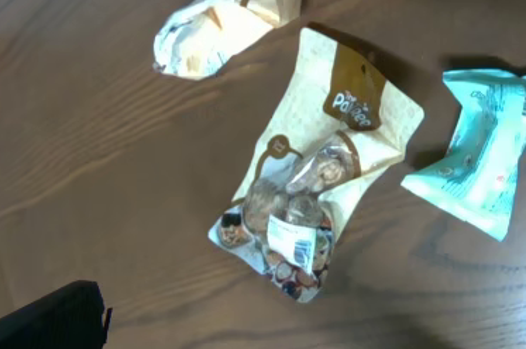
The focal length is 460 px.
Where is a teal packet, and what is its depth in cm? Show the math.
Position in the image: (485, 147)
Endpoints: (451, 215), (507, 69)
Apparent size = √((507 - 451)² + (215 - 69)²) = 156 px
Real size ≈ 11.6 cm
Distance from the camera = focal length × real size / apparent size = 460 × 11.6 / 156 = 34.2 cm
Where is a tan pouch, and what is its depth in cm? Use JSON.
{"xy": [317, 175], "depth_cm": 39.1}
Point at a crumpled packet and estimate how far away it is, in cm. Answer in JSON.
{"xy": [224, 7], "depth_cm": 41.1}
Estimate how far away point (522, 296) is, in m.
0.355
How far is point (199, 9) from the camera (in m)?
0.410
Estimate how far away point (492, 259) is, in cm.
36.4
